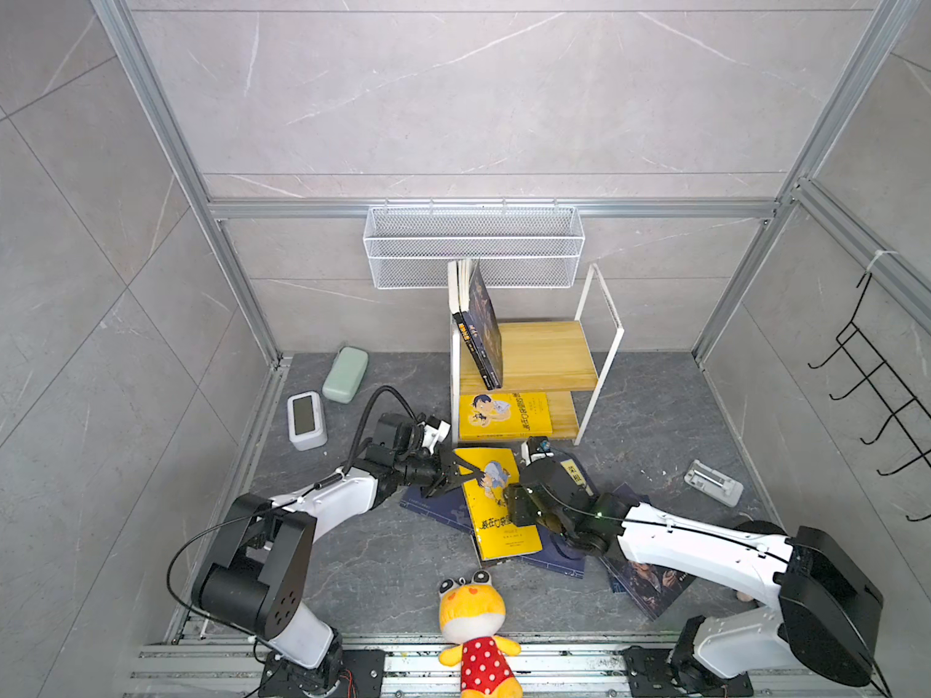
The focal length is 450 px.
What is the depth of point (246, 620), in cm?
44.5
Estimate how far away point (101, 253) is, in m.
0.690
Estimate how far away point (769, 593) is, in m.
0.452
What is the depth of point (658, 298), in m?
1.142
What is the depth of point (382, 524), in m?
0.925
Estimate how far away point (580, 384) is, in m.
0.901
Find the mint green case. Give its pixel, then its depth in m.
(344, 376), 1.154 m
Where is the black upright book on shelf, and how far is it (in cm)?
(469, 291), 76.3 cm
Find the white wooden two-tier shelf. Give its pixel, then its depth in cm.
(553, 358), 93.6 cm
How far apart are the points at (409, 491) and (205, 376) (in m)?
0.502
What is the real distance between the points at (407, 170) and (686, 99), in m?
0.530
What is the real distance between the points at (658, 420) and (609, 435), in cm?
13.8
